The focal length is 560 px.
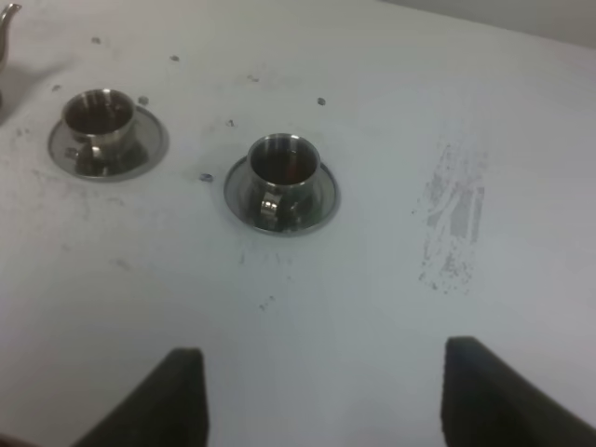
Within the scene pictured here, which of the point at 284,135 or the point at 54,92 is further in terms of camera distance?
the point at 54,92

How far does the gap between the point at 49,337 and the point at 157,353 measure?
0.073 m

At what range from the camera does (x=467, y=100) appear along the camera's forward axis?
0.576 meters

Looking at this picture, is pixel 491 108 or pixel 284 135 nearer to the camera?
pixel 284 135

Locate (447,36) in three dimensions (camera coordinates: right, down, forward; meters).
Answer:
(0.172, -0.217, 0.646)

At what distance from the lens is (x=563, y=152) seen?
1.761 feet

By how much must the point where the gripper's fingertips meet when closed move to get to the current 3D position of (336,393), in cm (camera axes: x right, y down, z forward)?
(2.2, 7.9, 25.1)

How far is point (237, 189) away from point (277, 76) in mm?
171

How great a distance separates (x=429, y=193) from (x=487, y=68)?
20.8 cm

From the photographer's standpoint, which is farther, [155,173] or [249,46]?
[249,46]

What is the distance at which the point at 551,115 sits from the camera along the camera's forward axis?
0.570m

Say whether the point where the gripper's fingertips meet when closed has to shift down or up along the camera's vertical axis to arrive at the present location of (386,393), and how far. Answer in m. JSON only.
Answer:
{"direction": "down", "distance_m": 0.079}

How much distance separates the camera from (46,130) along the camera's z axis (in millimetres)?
502

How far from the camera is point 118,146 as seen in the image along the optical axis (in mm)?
466

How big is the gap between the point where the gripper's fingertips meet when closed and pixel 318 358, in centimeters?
27.2

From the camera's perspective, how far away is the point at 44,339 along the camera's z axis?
0.379 metres

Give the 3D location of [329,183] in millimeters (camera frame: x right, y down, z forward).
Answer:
(28, -37, 482)

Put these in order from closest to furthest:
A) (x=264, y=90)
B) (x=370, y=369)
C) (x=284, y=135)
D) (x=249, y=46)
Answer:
(x=370, y=369) < (x=284, y=135) < (x=264, y=90) < (x=249, y=46)

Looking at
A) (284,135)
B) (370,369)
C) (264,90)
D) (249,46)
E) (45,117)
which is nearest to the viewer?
(370,369)

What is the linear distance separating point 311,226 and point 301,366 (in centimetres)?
11.8

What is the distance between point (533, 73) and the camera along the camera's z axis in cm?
61.4

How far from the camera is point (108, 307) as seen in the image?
1.305ft

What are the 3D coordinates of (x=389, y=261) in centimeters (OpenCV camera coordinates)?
(7.3, 2.7, 44.1)

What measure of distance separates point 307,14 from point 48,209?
0.372 metres

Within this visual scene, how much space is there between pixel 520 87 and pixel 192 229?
382 millimetres

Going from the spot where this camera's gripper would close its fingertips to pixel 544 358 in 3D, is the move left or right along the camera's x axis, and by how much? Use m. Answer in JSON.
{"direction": "right", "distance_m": 0.044}

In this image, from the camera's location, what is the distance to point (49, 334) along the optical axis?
1.252 ft
